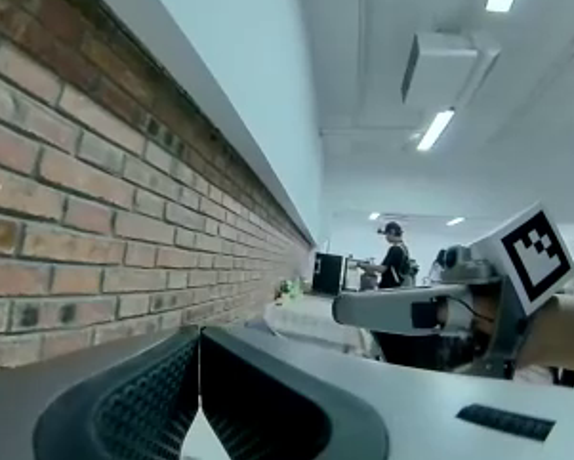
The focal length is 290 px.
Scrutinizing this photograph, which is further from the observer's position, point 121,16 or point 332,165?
point 332,165

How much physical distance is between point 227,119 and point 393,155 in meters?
4.986

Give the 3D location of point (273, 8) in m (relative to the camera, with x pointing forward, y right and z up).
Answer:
(1.060, -0.005, 0.956)

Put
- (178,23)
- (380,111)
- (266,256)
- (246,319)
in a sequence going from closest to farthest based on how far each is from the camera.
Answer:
(178,23), (246,319), (266,256), (380,111)

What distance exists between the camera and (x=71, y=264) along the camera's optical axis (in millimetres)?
397

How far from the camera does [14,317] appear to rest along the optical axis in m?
0.292

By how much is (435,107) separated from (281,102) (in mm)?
2744

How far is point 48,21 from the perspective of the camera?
0.874 feet

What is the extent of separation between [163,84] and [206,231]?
19.94 inches

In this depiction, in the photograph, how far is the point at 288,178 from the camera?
1623 millimetres

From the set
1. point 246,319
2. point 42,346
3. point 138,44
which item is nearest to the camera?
point 42,346

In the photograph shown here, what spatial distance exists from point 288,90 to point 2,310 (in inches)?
60.68

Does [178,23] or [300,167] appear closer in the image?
[178,23]

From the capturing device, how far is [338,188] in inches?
213.97

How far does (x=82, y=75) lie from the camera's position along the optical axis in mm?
360

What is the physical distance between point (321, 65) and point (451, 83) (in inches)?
53.58

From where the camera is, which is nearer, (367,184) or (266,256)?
(266,256)

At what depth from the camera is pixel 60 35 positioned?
29.3 cm

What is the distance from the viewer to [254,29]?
811 mm

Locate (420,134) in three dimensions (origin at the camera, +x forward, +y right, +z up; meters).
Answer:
(4.200, 2.034, 1.347)

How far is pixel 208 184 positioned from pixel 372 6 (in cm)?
243.5

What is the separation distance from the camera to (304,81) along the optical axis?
82.79 inches

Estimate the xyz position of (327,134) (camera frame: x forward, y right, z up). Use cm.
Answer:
(453.2, 67.5, 148.9)
